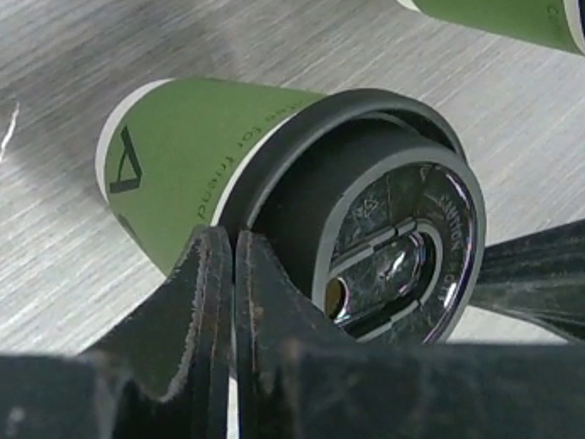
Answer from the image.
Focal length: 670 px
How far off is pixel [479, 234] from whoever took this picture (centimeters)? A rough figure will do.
19 centimeters.
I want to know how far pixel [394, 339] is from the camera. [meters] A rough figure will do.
0.18 meters.
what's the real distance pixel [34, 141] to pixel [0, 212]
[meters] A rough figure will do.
0.03 meters.
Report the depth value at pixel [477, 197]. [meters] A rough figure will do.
0.18 meters.
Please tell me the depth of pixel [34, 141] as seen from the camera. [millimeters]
223 millimeters.
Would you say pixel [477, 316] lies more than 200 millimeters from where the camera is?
Yes.
